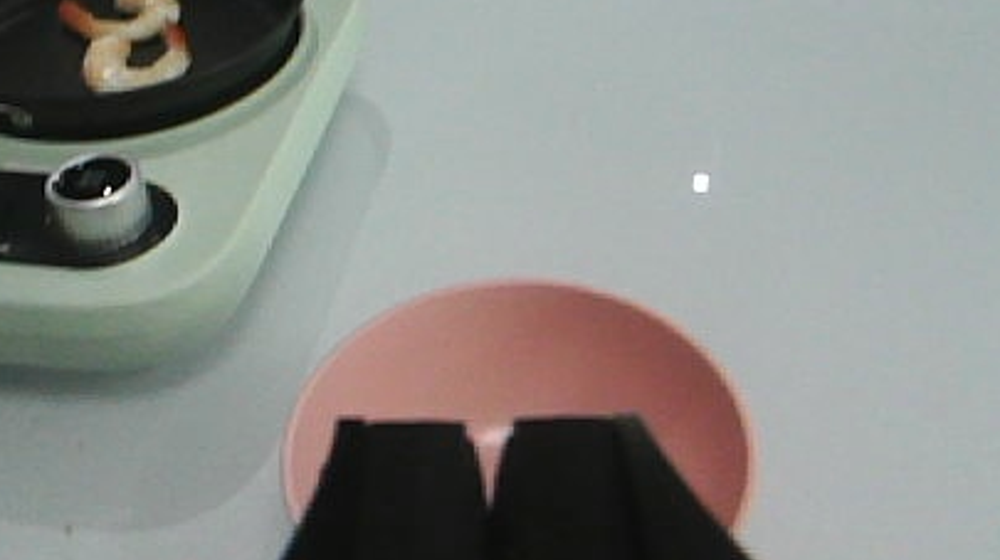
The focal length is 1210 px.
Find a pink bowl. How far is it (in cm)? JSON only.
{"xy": [487, 356], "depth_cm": 41.1}
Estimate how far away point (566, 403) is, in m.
0.41
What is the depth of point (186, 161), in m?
0.47
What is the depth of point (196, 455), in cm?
42.7
